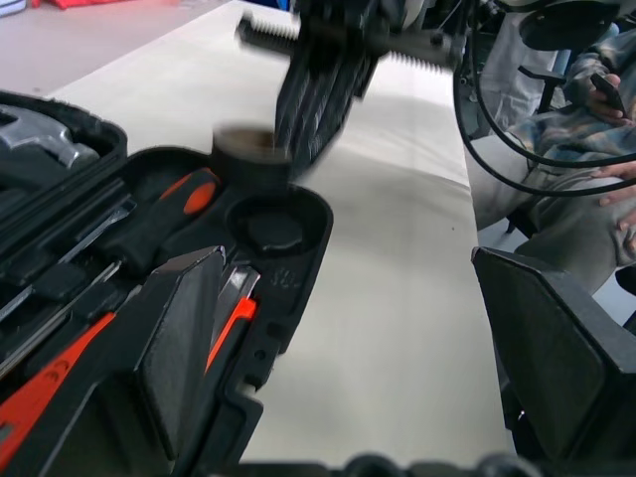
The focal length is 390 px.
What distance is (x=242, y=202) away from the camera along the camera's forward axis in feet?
0.783

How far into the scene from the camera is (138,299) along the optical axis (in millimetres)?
71

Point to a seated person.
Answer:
(566, 119)

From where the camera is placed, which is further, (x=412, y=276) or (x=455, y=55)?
(x=412, y=276)

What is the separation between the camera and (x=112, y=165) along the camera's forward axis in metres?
0.232

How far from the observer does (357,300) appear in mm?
222

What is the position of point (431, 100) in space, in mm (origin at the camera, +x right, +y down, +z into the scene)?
(142, -171, 478)

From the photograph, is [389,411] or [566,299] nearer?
[566,299]

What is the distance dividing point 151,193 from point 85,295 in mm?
88

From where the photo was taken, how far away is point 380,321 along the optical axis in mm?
213

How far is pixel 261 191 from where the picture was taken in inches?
9.62

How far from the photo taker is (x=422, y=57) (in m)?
0.201

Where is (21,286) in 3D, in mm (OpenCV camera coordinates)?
(-129, 20, 169)

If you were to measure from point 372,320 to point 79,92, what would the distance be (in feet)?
1.074

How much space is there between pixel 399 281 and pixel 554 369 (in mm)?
169

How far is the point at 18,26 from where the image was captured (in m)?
0.441

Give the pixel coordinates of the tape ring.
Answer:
(248, 160)

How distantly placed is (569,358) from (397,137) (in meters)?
0.342

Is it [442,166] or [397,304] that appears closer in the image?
[397,304]
